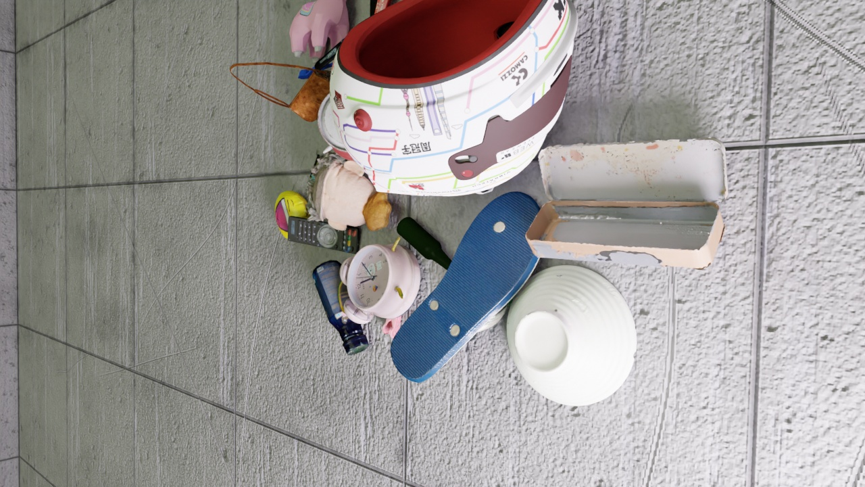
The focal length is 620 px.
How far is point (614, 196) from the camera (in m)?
0.650
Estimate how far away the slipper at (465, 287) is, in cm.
83.6
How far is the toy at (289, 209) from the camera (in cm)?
113.7
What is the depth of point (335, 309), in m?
1.010
